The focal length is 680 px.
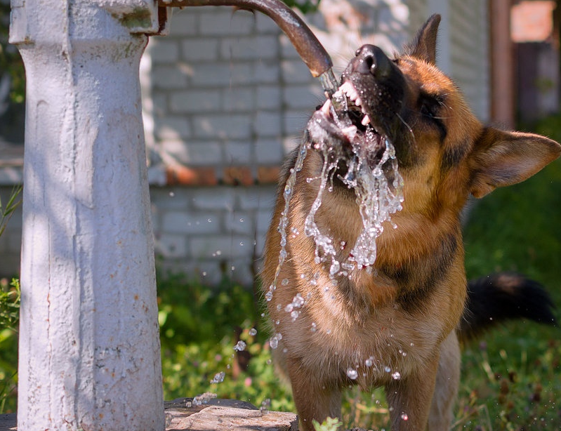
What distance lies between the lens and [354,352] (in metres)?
2.63

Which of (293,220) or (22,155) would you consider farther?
(22,155)

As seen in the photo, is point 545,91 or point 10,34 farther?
point 545,91

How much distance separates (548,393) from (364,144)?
2.30 metres

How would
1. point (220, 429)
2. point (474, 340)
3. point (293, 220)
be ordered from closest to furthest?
point (220, 429)
point (293, 220)
point (474, 340)

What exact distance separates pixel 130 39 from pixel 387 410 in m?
2.56

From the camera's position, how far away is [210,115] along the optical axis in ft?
21.8

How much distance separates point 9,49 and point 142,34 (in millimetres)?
5222

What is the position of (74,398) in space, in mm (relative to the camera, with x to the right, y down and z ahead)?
(-581, 515, 1941)

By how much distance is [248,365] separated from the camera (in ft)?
16.0

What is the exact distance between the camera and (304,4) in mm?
4709

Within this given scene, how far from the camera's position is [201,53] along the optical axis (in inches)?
260

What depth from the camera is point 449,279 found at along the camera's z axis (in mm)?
2855

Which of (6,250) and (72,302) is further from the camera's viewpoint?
(6,250)

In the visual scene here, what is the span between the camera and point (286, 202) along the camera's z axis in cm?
285

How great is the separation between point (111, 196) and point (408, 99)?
3.91 ft

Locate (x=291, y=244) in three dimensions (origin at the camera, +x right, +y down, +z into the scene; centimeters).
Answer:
(4, 12, 281)

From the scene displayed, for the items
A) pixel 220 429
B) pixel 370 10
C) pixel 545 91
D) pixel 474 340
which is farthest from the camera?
pixel 545 91

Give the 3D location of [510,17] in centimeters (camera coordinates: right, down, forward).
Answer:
(519, -449, 1507)

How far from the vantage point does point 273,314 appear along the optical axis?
2.82 meters

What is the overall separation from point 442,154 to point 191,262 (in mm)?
4398

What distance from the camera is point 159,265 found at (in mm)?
6531

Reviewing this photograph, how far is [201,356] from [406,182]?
2.81 m
